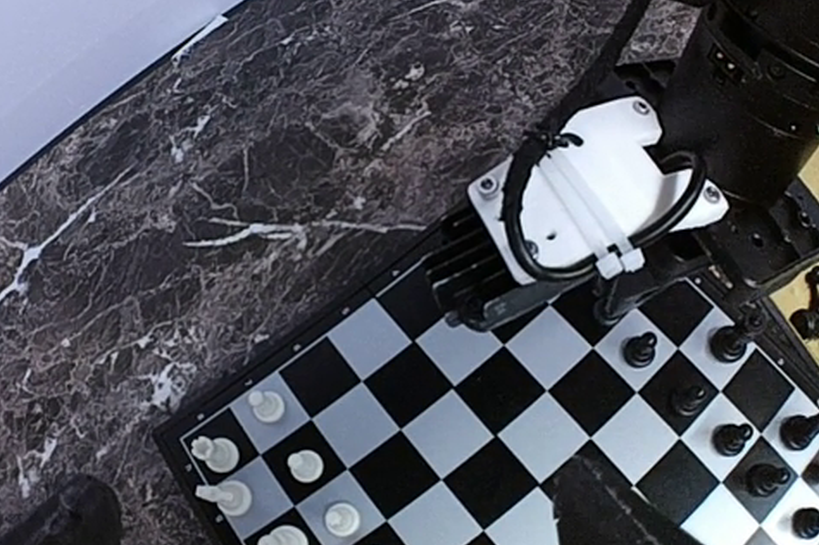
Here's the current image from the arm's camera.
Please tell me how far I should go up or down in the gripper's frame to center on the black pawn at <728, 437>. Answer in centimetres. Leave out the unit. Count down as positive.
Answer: 10.2
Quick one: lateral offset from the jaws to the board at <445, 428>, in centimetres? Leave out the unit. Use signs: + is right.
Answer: 5.3
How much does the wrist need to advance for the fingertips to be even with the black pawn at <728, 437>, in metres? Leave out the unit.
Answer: 0.088
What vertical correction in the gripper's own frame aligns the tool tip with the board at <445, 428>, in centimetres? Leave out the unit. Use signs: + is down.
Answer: 11.9
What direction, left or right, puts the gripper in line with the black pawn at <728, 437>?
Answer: right
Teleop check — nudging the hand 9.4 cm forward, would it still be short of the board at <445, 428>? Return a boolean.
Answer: true
